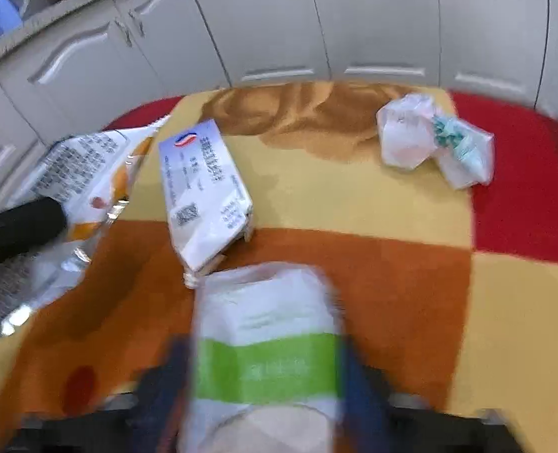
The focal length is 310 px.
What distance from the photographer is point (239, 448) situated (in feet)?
0.242

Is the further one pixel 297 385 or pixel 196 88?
pixel 196 88

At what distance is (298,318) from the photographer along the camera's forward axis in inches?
3.94

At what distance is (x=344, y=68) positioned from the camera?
44.65 inches

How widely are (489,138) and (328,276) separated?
110 mm

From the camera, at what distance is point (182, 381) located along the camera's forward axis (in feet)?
0.271

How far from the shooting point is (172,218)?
0.156m

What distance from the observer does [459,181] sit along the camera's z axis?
143mm

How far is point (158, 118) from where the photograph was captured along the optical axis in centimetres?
28.9

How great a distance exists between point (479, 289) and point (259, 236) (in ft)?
0.358

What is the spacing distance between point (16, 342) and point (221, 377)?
0.619 feet

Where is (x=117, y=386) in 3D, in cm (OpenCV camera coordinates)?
(-7.9, 7.7, 12.1)

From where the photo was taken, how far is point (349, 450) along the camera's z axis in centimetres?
8.7

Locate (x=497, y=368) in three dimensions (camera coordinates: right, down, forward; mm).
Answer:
(89, 52, 90)

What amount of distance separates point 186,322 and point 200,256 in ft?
0.106

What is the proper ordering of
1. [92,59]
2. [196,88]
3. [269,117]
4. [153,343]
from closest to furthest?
1. [153,343]
2. [269,117]
3. [92,59]
4. [196,88]

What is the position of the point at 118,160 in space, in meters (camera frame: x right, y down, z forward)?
(-0.062, -0.028, 0.109)

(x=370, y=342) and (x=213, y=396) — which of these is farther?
(x=370, y=342)

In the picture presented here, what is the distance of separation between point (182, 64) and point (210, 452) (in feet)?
3.784

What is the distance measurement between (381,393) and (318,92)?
0.229m

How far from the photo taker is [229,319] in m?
0.102

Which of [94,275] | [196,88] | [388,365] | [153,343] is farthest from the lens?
[196,88]
